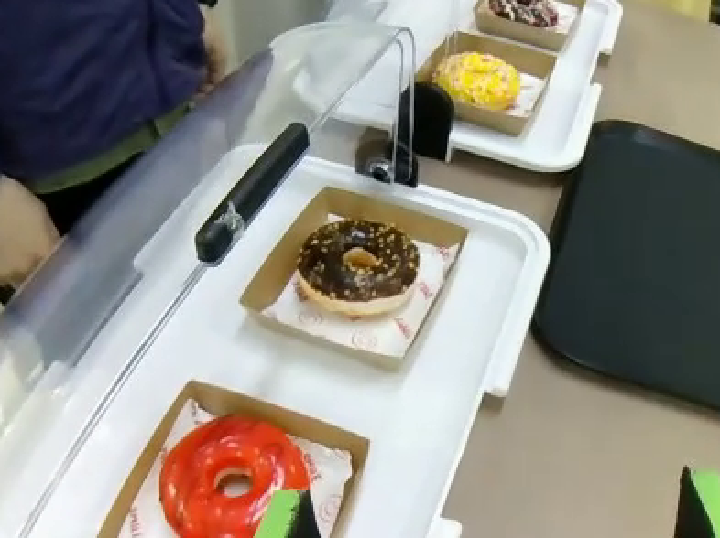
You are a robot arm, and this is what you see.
camera to the red donut at (235, 482) distance pls
Give it in centimetres. Roughly is fine. 38 cm
camera to the black tray at (687, 264) distance pls
Give it in centimetres. Roughly is fine. 55 cm
camera to the surface at (314, 308) distance pls
Give it in centimetres. Roughly is fine. 50 cm
camera to the surface at (28, 487) distance pls
Give it in centimetres. Roughly is fine. 25 cm
camera to the surface at (612, 332) distance pls
Give it in centimetres. Roughly is fine. 50 cm
